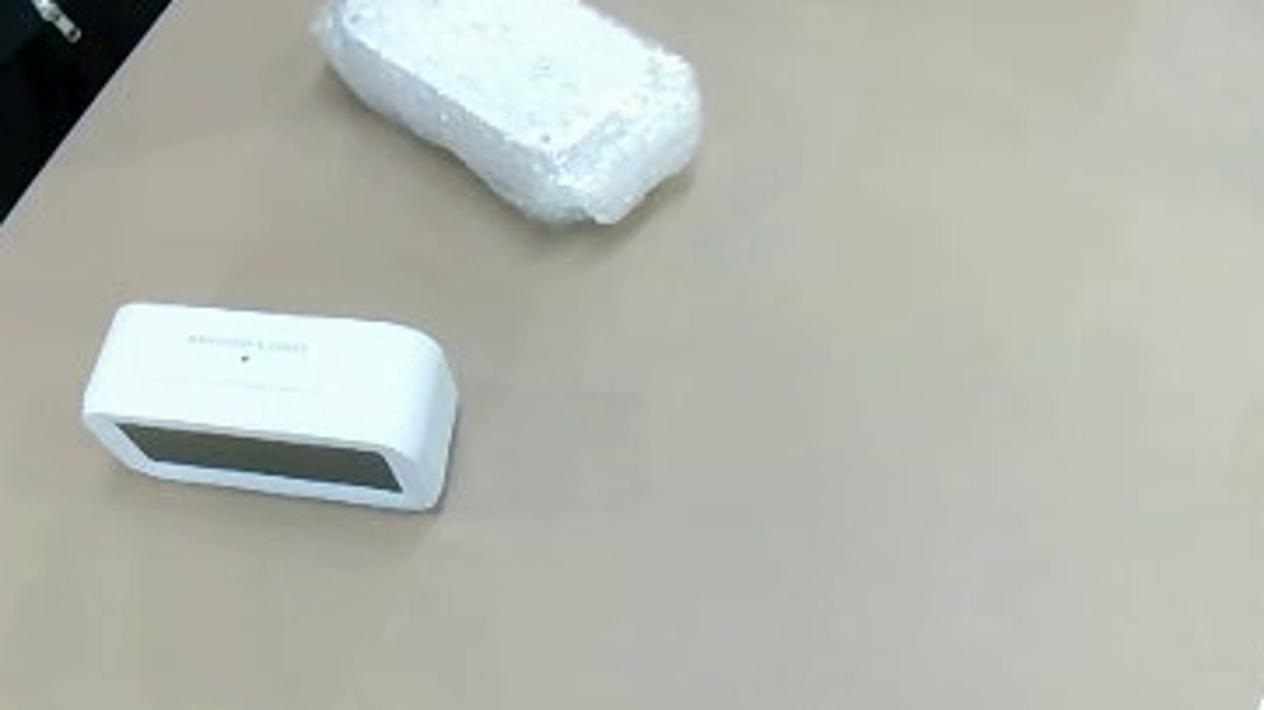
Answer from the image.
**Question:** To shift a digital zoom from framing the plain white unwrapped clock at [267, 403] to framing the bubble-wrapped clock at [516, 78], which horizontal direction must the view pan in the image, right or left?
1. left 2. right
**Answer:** 2

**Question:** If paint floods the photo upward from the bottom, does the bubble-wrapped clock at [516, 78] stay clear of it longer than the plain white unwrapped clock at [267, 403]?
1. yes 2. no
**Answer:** 1

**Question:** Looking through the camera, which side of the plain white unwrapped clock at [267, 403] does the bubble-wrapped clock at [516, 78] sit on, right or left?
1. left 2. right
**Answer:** 2

